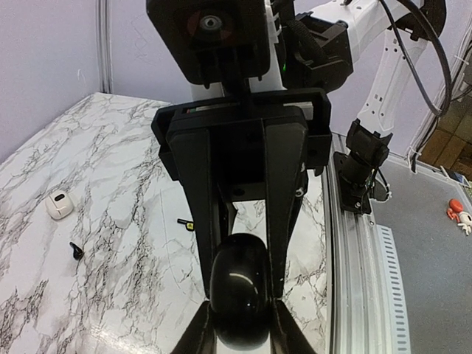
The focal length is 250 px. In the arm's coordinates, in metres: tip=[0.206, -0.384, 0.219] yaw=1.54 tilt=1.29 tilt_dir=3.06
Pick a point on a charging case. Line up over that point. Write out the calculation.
Charging case: pixel (237, 284)
Spot straight below the gripper: (242, 311)
Offset right in the picture ≈ -0.006 m
Offset up in the picture ≈ 0.001 m
Picture right, in the arm's axes = (cos(yaw), sin(yaw)) = (cos(1.54), sin(1.54)) = (0.031, 1.000)
Picture up, in the arm's axes = (-sin(yaw), cos(yaw)) = (-1.000, 0.031)
Move = offset right × picture right + offset up × picture up = -0.006 × (0.031, 1.000) + 0.001 × (-1.000, 0.031) = (-0.001, -0.006) m
Target = tip + move = (0.206, -0.384) + (-0.001, -0.006) = (0.205, -0.390) m
Length of the move = √((-0.001)² + (-0.006)²) = 0.006 m
Lined up already (within 0.02 m)? 0.006 < 0.02, so yes
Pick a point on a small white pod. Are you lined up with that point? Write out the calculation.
Small white pod: pixel (59, 205)
Spot straight below the gripper: (242, 311)
Offset right in the picture ≈ -0.265 m
Offset up in the picture ≈ 0.187 m
Picture right, in the arm's axes = (cos(yaw), sin(yaw)) = (cos(1.54), sin(1.54)) = (0.031, 1.000)
Picture up, in the arm's axes = (-sin(yaw), cos(yaw)) = (-1.000, 0.031)
Move = offset right × picture right + offset up × picture up = -0.265 × (0.031, 1.000) + 0.187 × (-1.000, 0.031) = (-0.195, -0.259) m
Target = tip + move = (0.206, -0.384) + (-0.195, -0.259) = (0.011, -0.643) m
Length of the move = √((-0.195)² + (-0.259)²) = 0.324 m
Lined up (within 0.02 m)? 0.324 ≥ 0.02, so no
